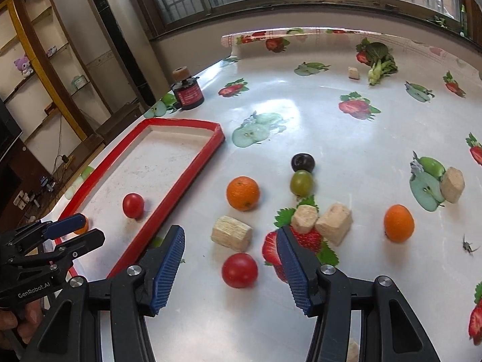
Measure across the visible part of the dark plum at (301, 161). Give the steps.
Real size ≈ 2.7 cm
Opposite edges: (290, 161), (315, 163)
Size in the image = √((315 - 290)² + (163 - 161)²) = 25 px
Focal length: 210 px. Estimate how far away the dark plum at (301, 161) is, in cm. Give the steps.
Distance = focal length × real size / size in the image = 210 × 2.7 / 25 = 22.7 cm
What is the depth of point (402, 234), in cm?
13.2
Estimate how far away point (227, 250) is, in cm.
19.9
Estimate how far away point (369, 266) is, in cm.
14.3
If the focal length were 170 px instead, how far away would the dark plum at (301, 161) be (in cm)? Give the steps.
Distance = focal length × real size / size in the image = 170 × 2.7 / 25 = 18.4 cm
